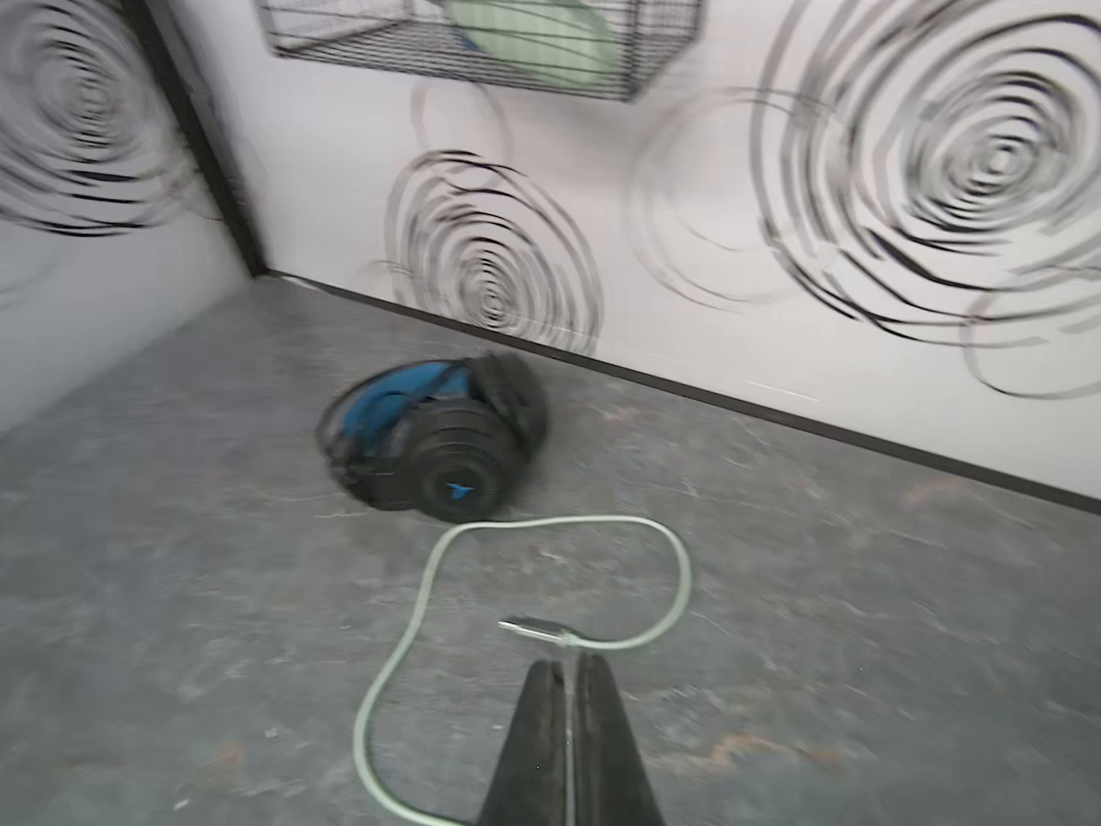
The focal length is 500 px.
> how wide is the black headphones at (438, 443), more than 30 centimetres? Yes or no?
no
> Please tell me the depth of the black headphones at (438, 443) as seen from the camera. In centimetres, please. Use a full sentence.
The black headphones at (438, 443) appears at a camera distance of 38.1 centimetres.
